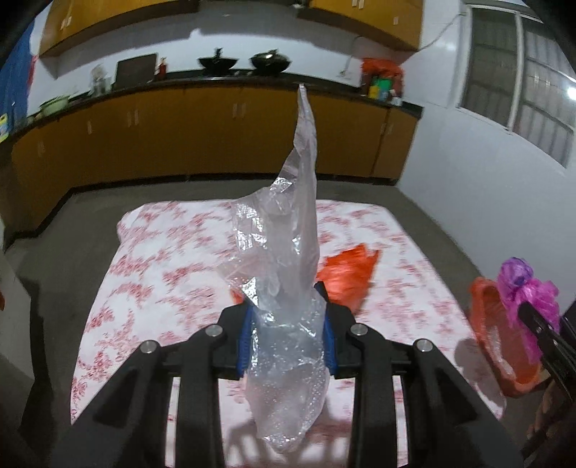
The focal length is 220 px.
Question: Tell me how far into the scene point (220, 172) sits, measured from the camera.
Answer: 153.2 cm

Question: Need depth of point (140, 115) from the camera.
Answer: 108.4 cm

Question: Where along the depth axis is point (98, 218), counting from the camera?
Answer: 105.3 cm

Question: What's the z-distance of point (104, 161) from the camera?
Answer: 117.1 cm

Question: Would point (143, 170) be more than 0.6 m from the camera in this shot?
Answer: yep

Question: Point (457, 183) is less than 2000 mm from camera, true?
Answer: yep

